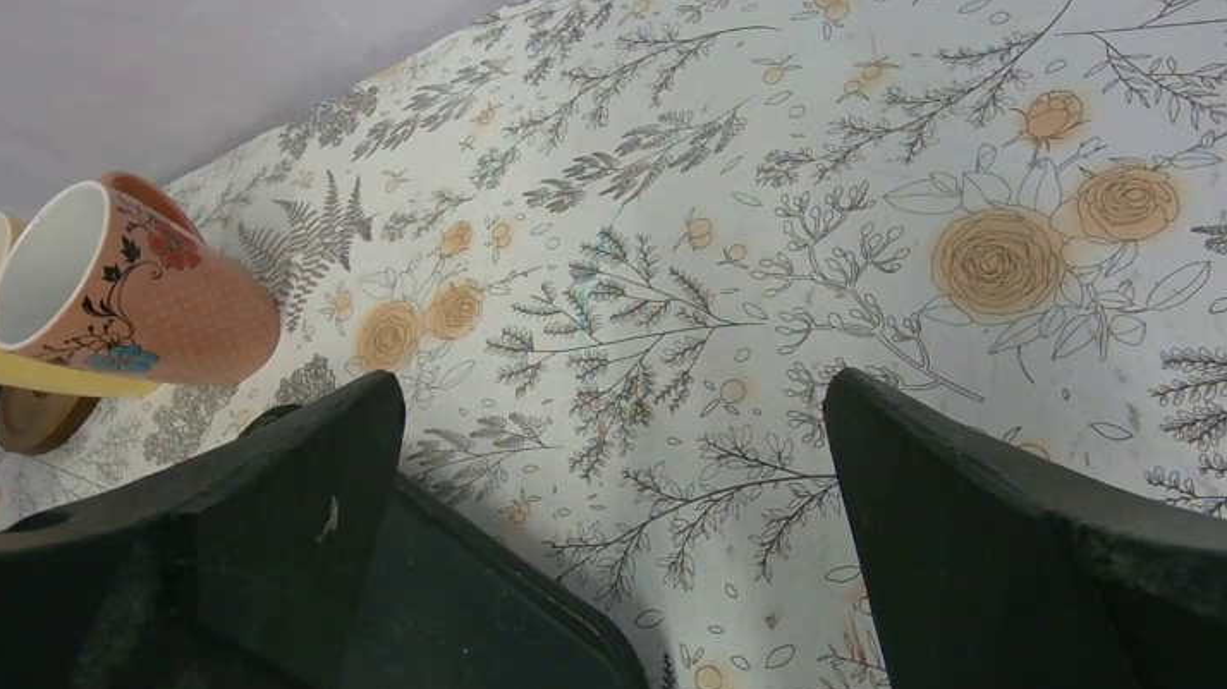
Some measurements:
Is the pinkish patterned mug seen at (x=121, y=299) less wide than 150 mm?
yep
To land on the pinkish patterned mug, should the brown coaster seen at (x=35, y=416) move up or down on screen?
up
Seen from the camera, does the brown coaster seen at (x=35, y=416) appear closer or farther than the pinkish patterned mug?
farther
